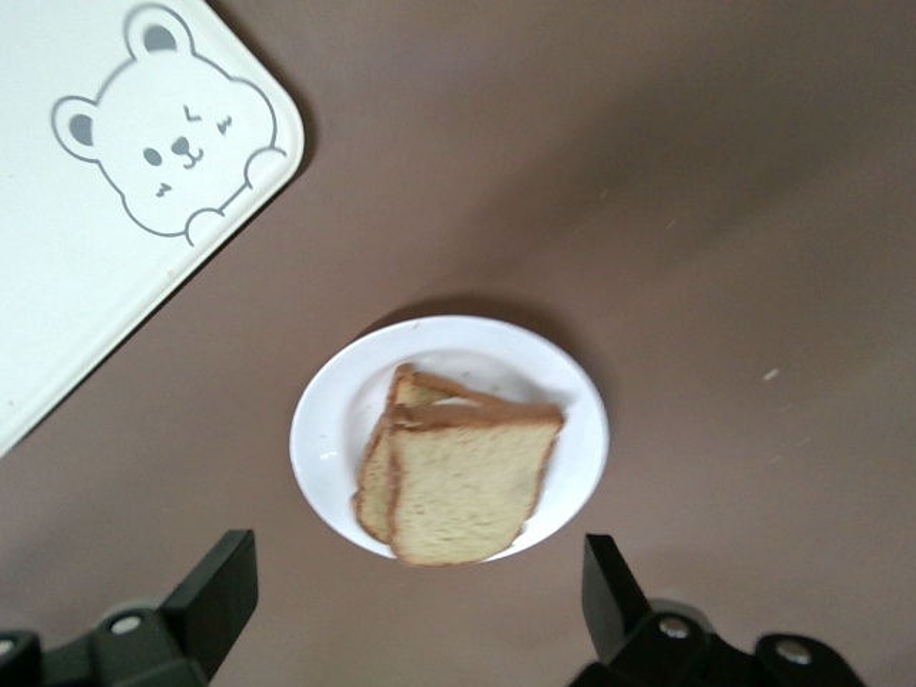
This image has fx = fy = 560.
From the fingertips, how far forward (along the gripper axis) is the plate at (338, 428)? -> 23.7 centimetres
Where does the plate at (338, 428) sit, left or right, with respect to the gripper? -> left
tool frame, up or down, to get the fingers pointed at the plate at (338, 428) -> down
